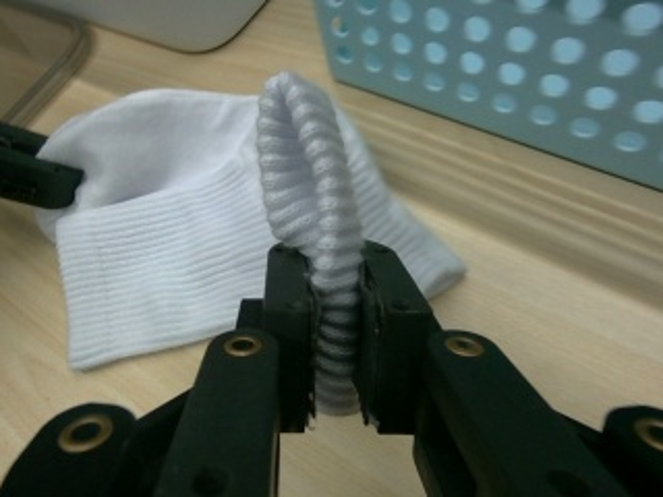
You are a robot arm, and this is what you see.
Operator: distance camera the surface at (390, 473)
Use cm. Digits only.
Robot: 15.3
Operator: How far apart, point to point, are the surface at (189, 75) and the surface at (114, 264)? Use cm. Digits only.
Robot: 12.4
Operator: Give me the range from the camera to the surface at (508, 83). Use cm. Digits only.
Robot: 17.6
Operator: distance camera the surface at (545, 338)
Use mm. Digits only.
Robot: 166
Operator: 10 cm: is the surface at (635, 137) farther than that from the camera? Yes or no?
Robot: Yes
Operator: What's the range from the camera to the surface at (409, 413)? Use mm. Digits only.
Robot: 79
